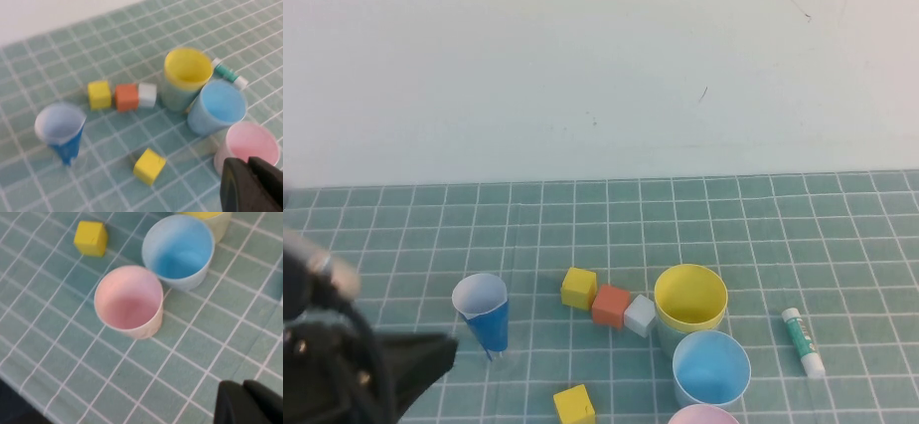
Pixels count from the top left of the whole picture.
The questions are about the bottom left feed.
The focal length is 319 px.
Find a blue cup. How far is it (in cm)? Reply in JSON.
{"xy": [178, 248], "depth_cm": 40.9}
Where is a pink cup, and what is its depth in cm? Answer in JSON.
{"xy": [129, 298], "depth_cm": 42.8}
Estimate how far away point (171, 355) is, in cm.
40.9
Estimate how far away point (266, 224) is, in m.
0.434
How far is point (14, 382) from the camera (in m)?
0.462
